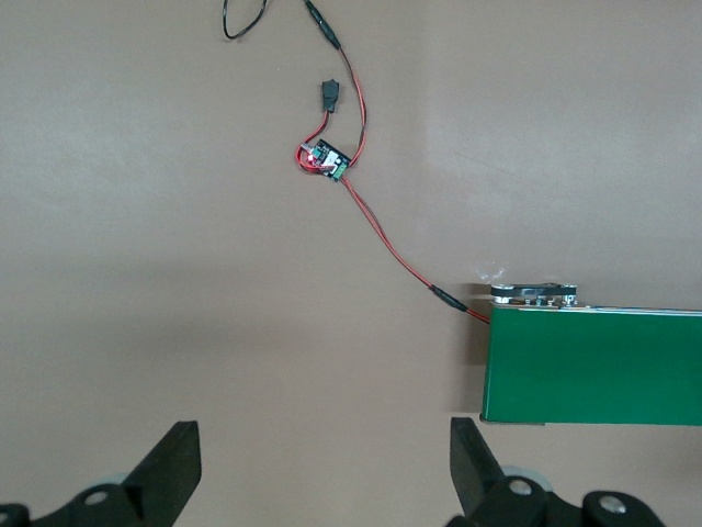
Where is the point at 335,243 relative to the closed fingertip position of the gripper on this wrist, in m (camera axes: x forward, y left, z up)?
(0.409, 0.016, 0.096)

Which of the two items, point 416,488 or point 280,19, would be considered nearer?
point 280,19

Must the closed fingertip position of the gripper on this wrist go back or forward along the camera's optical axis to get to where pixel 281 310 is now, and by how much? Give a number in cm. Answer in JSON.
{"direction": "forward", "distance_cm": 42.0}

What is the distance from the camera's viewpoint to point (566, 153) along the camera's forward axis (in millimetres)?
565

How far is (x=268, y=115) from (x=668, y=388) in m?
0.620

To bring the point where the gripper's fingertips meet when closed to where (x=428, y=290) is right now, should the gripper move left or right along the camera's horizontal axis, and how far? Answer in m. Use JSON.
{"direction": "right", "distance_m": 0.112}

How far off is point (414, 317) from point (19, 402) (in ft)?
1.850

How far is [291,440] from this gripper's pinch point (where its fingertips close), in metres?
0.491

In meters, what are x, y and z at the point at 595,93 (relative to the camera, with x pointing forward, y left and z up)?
(0.555, -0.317, 0.230)

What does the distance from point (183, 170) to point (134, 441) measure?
1.281ft

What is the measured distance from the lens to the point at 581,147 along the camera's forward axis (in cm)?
56.4

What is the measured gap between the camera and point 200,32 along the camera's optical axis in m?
0.531

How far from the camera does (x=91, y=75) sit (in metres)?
0.533

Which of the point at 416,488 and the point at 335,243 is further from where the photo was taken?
the point at 416,488

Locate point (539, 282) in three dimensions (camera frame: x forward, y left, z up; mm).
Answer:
(589, -257, -20)

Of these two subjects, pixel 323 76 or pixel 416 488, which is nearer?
pixel 323 76

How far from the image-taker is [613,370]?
21.05 inches

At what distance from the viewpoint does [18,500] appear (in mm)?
609

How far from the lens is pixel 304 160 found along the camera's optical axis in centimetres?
55.1

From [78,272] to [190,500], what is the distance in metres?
0.363

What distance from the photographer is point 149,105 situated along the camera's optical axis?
0.541 metres

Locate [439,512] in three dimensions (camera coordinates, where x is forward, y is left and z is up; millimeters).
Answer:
(635, -128, -367)

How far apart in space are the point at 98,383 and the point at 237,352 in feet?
0.659

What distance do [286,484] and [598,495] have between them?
1.982ft

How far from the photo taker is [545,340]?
20.84 inches
